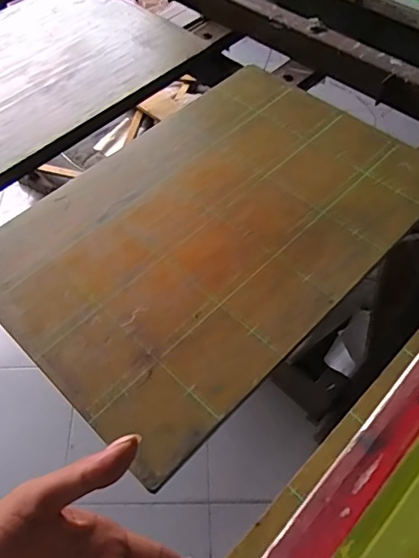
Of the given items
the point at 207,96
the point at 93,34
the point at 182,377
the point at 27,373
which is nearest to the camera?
the point at 182,377

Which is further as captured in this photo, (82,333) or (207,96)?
(207,96)

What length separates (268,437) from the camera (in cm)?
134.4

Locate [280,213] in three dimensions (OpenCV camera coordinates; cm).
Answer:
(9.8, -9.1, 69.4)

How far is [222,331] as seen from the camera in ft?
1.91

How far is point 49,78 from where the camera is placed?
0.89 meters

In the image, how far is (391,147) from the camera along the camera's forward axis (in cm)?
78.2

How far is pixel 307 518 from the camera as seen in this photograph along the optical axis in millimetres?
451

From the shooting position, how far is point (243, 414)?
53.01 inches

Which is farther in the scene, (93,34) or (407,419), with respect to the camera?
(93,34)

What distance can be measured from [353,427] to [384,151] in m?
0.46

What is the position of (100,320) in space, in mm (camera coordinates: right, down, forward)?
(-132, 51, 599)

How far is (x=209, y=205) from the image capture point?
0.70 meters

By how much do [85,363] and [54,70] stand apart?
0.61 metres

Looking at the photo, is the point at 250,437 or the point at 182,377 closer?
the point at 182,377

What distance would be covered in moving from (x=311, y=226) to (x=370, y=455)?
317 millimetres

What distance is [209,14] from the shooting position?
1.09 m

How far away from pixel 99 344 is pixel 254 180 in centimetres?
33.2

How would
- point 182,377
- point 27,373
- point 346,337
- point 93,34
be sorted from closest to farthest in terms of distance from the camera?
point 182,377 < point 93,34 < point 346,337 < point 27,373

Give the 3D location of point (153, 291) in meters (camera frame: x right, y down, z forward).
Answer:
(-0.071, 0.016, 0.626)

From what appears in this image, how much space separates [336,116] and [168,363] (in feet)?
1.69

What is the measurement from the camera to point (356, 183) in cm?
73.7

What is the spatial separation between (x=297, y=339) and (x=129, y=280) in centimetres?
22.1
